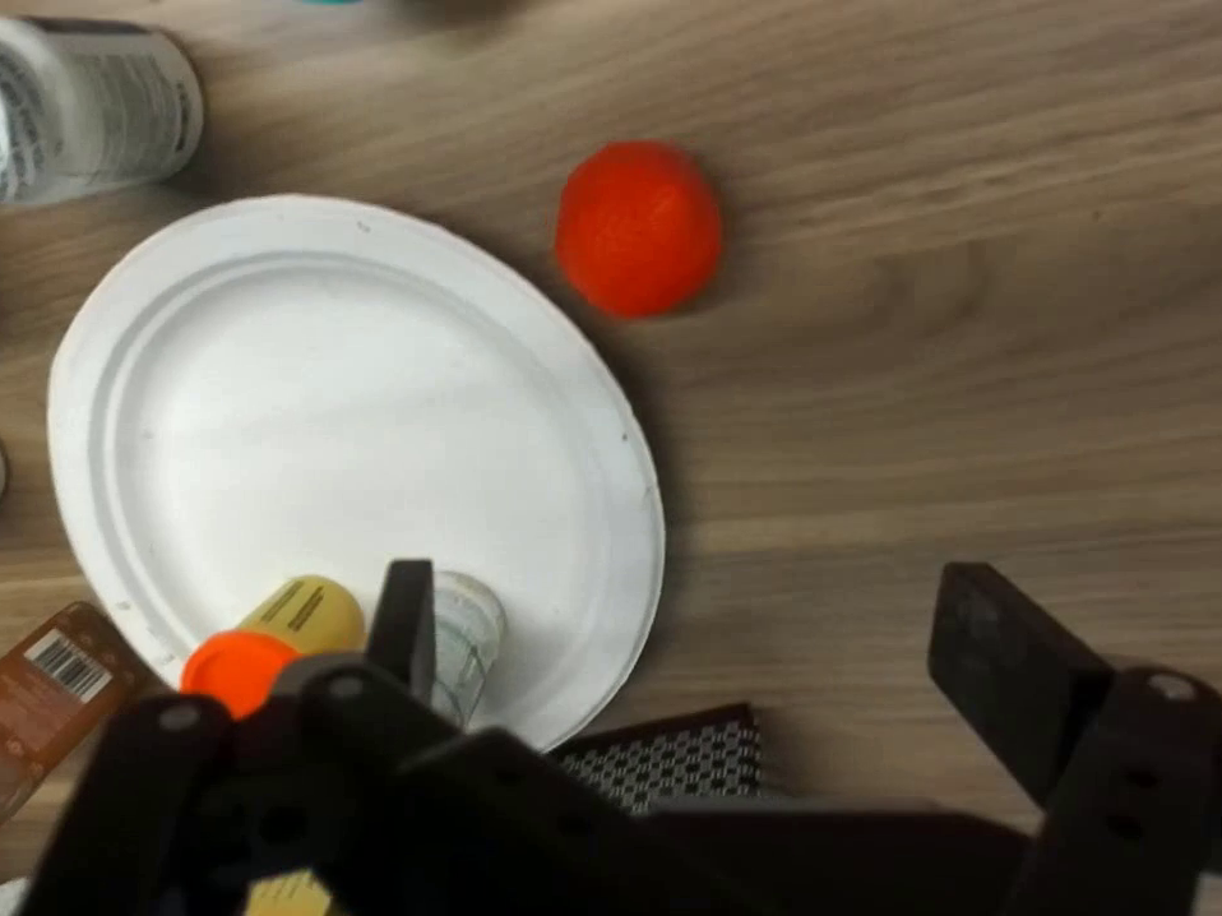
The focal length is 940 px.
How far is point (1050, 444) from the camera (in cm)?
26.9
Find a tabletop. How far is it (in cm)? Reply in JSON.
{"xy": [903, 383], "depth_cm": 27.2}
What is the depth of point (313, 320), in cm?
30.6
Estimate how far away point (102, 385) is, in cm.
31.6
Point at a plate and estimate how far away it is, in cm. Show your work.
Pixel: (329, 422)
Opposite edges: (47, 404), (663, 513)
Size in pixels = √((663 - 47)² + (513 - 404)²) = 626 px
Physical size ≈ 21.2 cm
Depth = focal length · physical size / size in pixels = 940 · 21.2 / 626 = 31.8 cm
